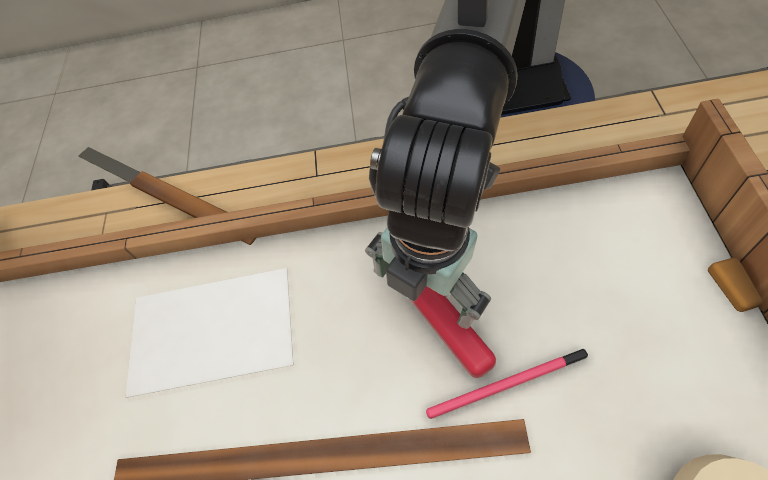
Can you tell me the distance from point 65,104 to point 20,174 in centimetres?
35.4

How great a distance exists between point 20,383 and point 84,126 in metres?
1.663

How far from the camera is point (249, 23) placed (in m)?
2.211

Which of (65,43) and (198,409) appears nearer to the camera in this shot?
(198,409)

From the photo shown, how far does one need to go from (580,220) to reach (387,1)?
5.970ft

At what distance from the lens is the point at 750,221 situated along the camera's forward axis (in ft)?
1.838

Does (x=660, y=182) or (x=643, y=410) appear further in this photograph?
(x=660, y=182)

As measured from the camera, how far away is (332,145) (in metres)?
1.744

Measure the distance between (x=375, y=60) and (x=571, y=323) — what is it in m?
1.629

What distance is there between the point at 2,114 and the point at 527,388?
238.8cm

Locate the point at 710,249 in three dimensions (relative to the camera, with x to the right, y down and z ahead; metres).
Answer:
(0.384, 0.011, 0.611)

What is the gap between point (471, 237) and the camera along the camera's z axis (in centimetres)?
45.1

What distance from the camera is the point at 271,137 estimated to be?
6.077 feet

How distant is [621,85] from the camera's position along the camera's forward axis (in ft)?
5.830

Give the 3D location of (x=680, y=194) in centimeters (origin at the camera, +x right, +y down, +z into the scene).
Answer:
(37.3, -5.7, 65.4)

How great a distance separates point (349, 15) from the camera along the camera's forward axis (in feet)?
7.072

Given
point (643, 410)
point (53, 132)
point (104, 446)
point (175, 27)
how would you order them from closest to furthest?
1. point (643, 410)
2. point (104, 446)
3. point (53, 132)
4. point (175, 27)

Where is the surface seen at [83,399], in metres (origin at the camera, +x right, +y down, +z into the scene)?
(-0.353, 0.187, 0.610)

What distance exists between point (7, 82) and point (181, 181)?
6.601ft

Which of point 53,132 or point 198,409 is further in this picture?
point 53,132

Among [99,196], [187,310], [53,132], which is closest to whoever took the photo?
[187,310]

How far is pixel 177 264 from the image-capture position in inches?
27.25

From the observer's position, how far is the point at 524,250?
0.640m
